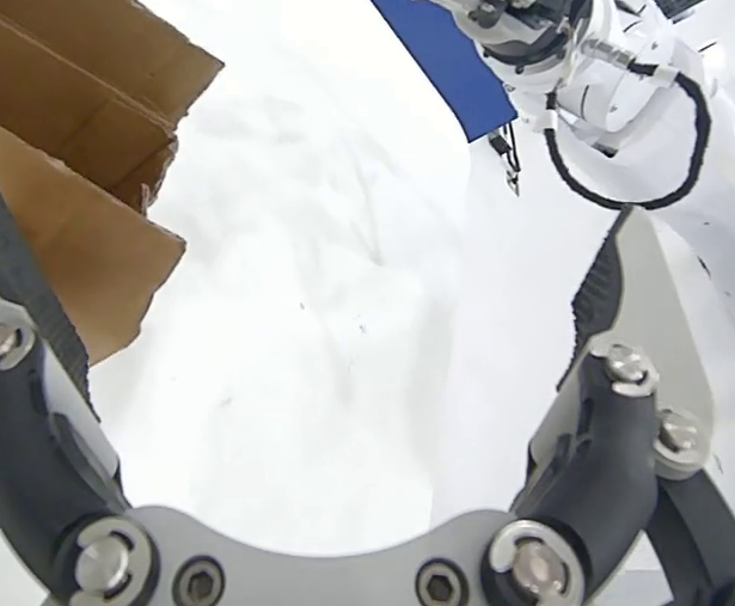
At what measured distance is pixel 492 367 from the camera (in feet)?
7.643

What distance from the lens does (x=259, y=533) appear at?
26.8 centimetres

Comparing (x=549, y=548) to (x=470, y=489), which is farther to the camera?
(x=470, y=489)

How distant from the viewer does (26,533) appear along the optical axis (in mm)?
67

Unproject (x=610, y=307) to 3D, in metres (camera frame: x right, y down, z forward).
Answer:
(0.042, 0.001, 0.104)

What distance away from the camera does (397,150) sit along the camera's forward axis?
502 millimetres

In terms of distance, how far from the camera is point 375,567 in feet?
0.215

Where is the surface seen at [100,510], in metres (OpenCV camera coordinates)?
(-0.031, 0.024, 0.069)

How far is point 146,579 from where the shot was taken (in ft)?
0.200

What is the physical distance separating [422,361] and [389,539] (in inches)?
4.93

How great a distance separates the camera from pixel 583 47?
311 millimetres

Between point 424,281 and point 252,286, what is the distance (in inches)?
7.36

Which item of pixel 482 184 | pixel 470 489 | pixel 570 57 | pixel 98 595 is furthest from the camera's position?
pixel 482 184

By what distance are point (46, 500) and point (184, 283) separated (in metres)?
0.214

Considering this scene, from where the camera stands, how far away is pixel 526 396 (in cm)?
246.6

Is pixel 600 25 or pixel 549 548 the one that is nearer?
pixel 549 548

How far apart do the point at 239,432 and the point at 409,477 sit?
0.133 m

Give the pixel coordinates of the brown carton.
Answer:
(25, 81)
